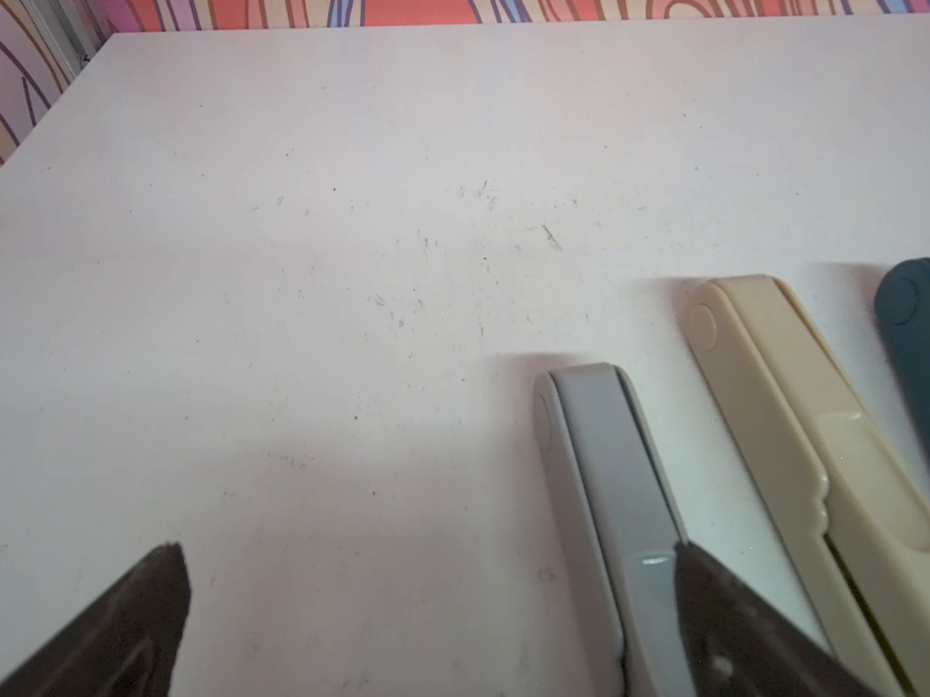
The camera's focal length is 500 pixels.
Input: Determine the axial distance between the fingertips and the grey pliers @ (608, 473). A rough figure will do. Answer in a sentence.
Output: The axial distance from the jaws to the grey pliers @ (608, 473) is 4 centimeters.
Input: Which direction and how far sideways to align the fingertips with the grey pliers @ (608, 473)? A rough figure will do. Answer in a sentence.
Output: The off-center distance of the grey pliers @ (608, 473) from the gripper centerline is 5 centimeters right.
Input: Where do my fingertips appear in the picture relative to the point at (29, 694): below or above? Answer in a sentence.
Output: The fingertips appear above the point at (29, 694) in the picture.
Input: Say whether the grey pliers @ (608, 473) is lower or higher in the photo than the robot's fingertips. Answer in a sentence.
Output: The grey pliers @ (608, 473) is higher in the photo.
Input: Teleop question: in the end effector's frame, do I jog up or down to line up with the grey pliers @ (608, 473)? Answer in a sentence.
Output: For pointing at the grey pliers @ (608, 473), the required vertical shift in the tool frame is down.
